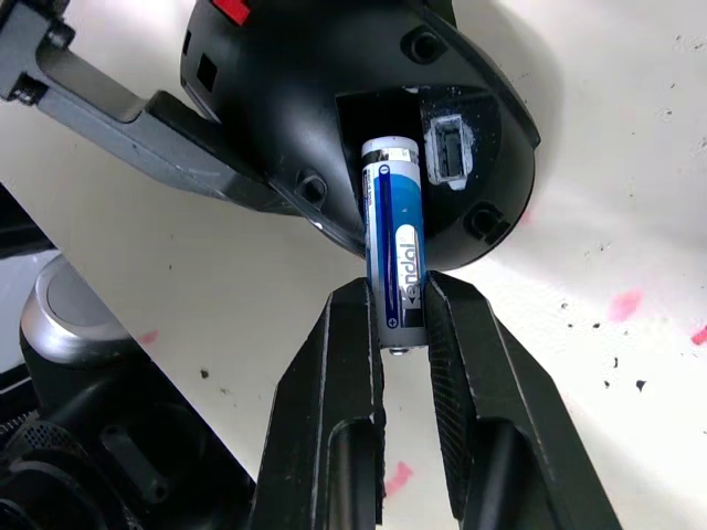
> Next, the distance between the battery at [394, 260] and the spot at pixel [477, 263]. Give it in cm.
Roughly 3.7 cm
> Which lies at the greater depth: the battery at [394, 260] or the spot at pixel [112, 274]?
The spot at pixel [112, 274]
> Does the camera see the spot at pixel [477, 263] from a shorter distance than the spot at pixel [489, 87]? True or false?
False
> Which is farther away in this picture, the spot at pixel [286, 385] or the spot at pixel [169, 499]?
The spot at pixel [169, 499]
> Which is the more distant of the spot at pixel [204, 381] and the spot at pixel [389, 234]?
The spot at pixel [204, 381]
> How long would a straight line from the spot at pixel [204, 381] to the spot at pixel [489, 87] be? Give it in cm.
Roughly 12.7 cm
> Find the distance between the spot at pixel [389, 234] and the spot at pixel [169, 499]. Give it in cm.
Roughly 24.7 cm
